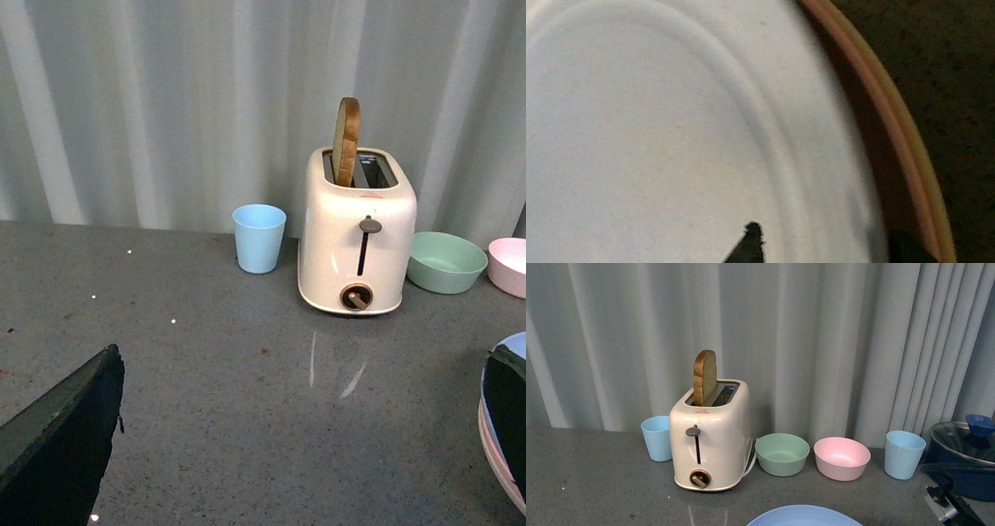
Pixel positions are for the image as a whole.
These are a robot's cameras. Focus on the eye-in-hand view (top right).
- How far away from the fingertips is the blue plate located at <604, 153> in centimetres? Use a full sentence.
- From the end effector fingertips to the blue plate located at <604, 153> it is 9.8 centimeters.
